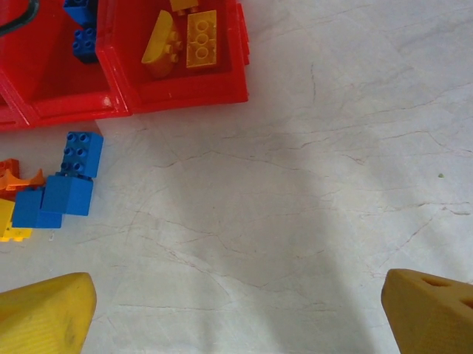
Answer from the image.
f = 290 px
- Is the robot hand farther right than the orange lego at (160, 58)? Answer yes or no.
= Yes
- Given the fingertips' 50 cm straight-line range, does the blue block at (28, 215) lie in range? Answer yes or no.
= Yes
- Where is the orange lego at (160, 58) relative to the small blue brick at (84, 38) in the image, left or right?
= right
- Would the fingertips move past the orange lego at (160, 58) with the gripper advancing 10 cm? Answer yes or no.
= No
